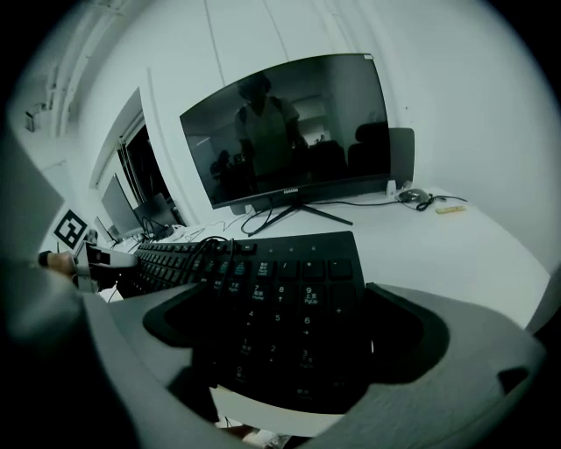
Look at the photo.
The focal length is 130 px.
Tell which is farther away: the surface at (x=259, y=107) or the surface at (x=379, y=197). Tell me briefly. The surface at (x=379, y=197) is more distant.
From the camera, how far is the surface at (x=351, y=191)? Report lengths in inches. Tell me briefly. 18.8 inches from the camera.
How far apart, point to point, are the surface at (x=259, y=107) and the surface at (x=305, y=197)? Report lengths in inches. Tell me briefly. Just about 13.6 inches.
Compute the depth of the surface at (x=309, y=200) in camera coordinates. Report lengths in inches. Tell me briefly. Close to 20.3 inches.
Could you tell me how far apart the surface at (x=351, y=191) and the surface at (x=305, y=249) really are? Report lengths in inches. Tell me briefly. About 18.4 inches.
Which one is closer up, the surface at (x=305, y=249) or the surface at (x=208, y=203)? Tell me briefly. The surface at (x=305, y=249) is in front.
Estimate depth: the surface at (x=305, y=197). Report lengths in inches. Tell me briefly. I'd say 20.1 inches.
